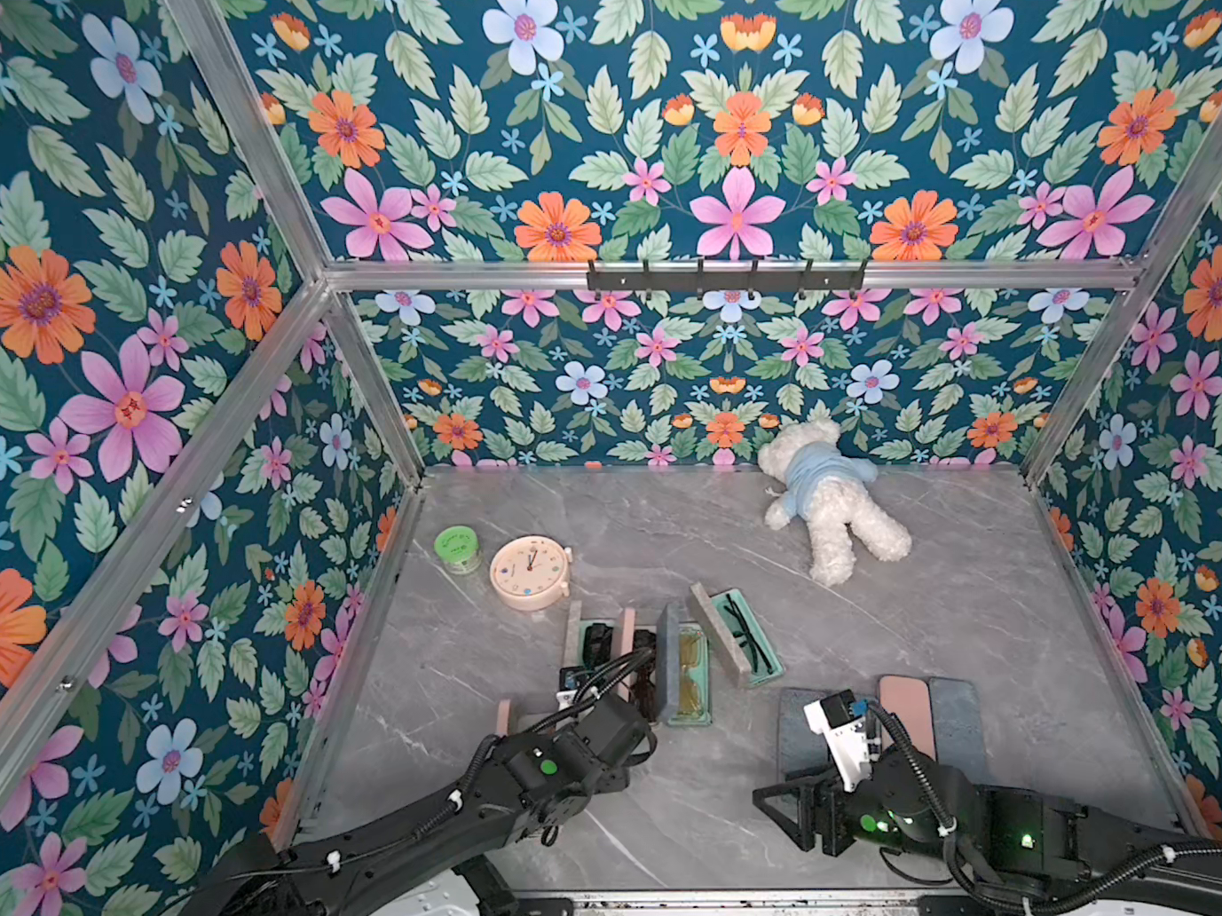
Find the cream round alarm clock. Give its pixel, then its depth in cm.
(529, 572), 104.7 cm
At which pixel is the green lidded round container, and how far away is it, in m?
(457, 547), 1.051 m
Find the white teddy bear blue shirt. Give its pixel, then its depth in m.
(817, 478), 1.083 m
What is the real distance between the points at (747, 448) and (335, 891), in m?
0.946
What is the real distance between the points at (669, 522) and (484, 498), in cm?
34.3
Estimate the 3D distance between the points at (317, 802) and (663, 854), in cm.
46.8
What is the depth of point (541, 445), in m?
1.225
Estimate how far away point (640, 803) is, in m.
0.847
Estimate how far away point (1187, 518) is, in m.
0.900
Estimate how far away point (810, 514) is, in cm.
107.7
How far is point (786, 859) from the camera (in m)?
0.806
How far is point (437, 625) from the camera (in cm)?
101.6
